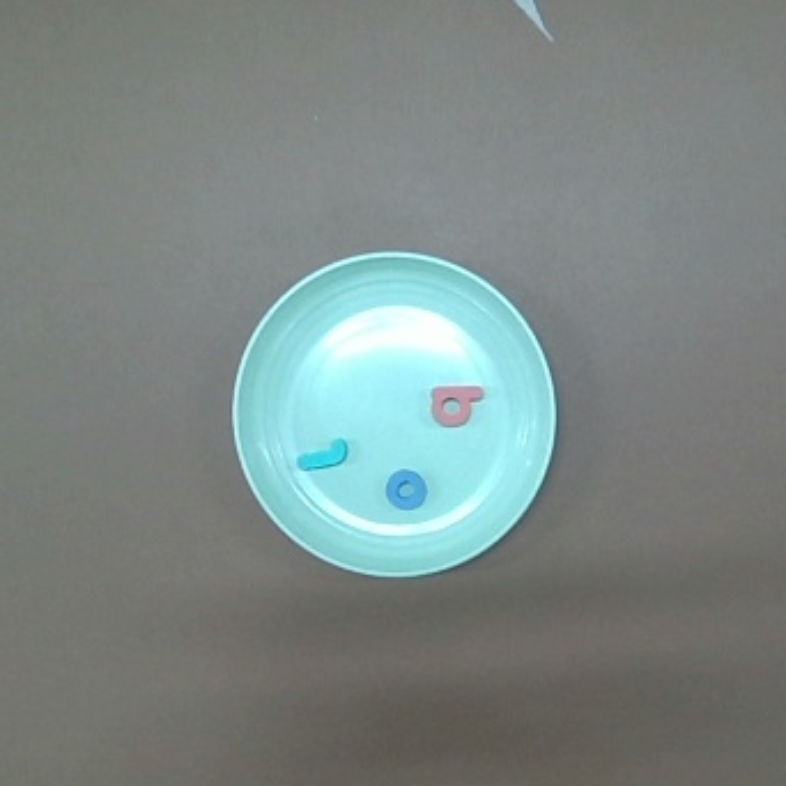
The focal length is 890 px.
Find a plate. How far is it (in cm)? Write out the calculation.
Position in the image: (394, 391)
Edge pixels: (233, 414), (555, 414)
Span in pixels = 555 − 233 = 322 px
True span ≈ 19.7 cm
Distance from the camera = focal length × true span / span in pixels = 890 × 19.7 / 322 = 54.5 cm
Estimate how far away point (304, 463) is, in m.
0.565
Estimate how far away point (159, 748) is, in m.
0.603
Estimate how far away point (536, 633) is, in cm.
58.8
